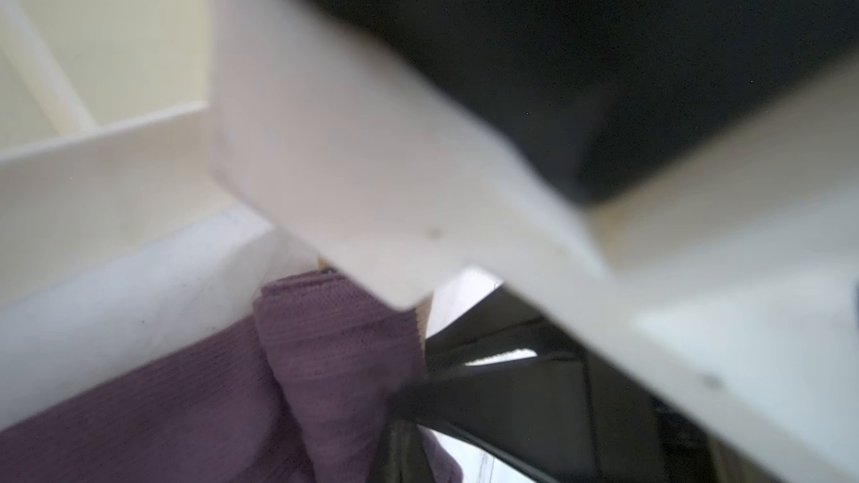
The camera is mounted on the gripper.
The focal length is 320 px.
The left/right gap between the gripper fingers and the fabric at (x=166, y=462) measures 2.7in to the left.
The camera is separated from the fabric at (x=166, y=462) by 3.7in.
